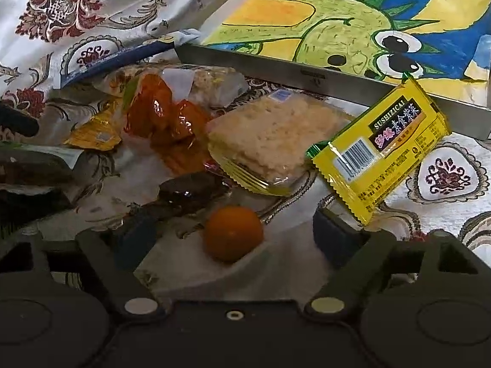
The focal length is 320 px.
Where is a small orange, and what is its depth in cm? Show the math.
Location: (231, 233)
Edges: (204, 250), (256, 214)
Span in the image = sqrt((256 - 204)^2 + (250 - 214)^2) = 63 px
True span: about 3.6 cm
Distance from the camera = focal length * true span / span in the image = 320 * 3.6 / 63 = 18.3 cm
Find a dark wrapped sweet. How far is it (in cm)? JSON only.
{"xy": [188, 188], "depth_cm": 19.2}
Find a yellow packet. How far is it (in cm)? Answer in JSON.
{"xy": [380, 151], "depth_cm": 18.4}
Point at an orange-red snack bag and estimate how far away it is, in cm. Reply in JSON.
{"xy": [167, 117], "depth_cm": 23.7}
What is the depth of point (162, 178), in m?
0.226
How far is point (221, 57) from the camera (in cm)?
32.3
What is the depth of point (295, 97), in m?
0.257
